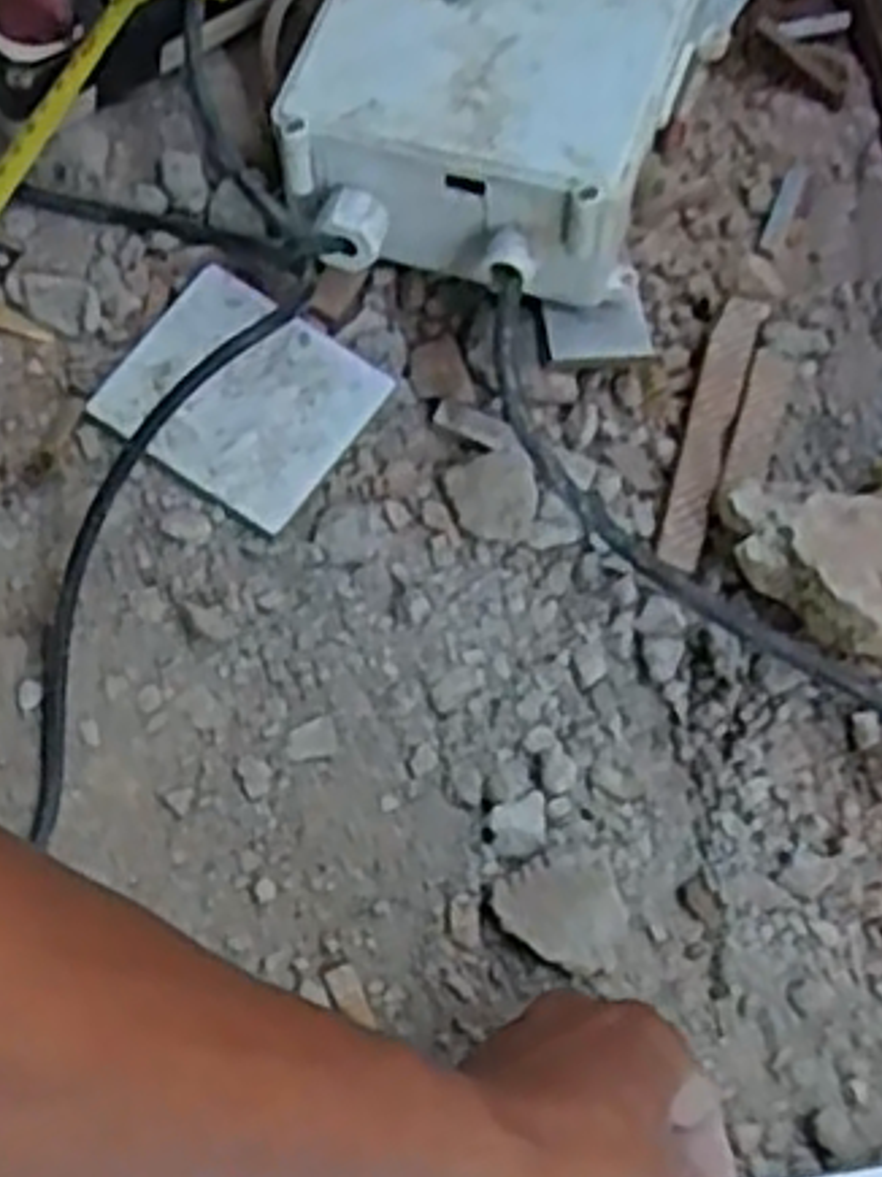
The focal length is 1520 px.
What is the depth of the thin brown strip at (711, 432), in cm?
58.0
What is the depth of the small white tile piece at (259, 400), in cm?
58.3
